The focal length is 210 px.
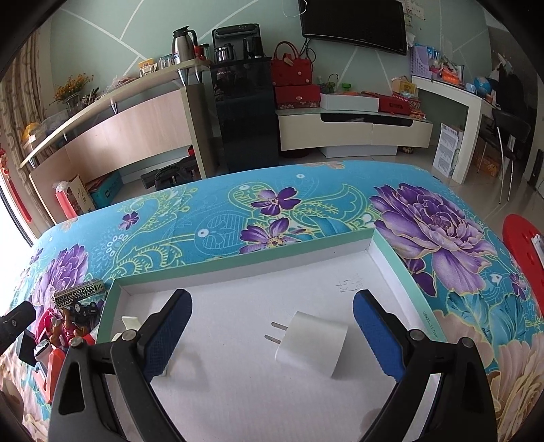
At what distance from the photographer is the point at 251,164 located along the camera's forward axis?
1.210 m

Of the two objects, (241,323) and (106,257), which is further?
(106,257)

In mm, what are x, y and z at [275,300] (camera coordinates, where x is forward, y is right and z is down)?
(184, 4, 60)

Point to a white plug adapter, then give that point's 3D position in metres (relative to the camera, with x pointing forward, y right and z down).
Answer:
[311,342], at (0.127, 0.028, 0.074)

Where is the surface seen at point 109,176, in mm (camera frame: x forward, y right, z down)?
(1247, -1284, -454)

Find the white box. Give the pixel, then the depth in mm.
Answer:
(245,272), 202 mm

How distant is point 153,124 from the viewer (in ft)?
3.481

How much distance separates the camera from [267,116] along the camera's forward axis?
1.033m

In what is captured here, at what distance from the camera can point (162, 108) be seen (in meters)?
1.004

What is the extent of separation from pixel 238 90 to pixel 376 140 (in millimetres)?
974

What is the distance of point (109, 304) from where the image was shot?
0.528ft

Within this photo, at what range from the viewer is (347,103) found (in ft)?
3.565

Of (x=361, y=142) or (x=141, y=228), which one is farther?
(x=361, y=142)

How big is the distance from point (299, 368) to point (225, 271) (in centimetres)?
11.3

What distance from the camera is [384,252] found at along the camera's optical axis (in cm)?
18.5

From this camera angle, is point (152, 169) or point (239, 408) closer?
point (239, 408)

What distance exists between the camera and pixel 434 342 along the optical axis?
0.055 metres

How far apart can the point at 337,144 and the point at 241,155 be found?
24.48 inches

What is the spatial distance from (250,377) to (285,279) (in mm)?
99
